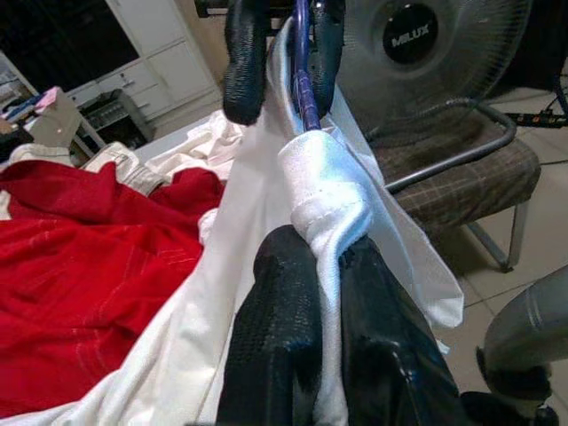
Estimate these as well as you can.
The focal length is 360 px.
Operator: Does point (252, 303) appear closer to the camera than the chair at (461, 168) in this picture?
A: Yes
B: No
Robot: A: Yes
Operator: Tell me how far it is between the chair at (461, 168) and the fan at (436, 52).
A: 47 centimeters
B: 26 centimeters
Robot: B: 26 centimeters
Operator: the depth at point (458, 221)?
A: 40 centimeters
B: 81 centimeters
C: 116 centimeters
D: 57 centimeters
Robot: B: 81 centimeters
